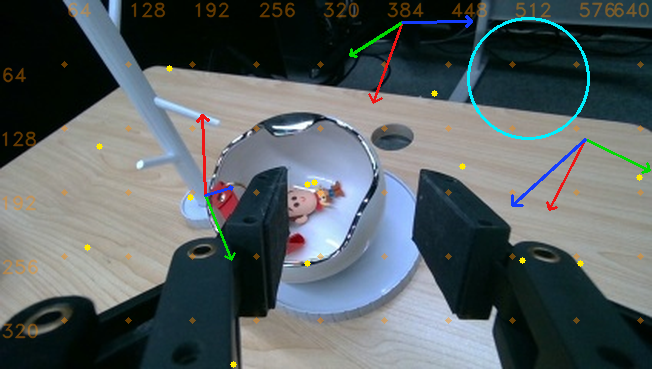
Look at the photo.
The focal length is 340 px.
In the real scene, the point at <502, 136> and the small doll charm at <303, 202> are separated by 237 millimeters, point to point.
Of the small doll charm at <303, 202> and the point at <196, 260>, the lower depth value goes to the point at <196, 260>.
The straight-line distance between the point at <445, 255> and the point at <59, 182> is 548 millimeters.
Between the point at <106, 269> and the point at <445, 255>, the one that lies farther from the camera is the point at <106, 269>.
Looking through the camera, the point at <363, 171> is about 281 millimeters away.
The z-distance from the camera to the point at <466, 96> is 1414 millimeters.
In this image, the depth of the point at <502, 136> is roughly 369 millimeters.
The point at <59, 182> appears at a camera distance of 459 millimeters.
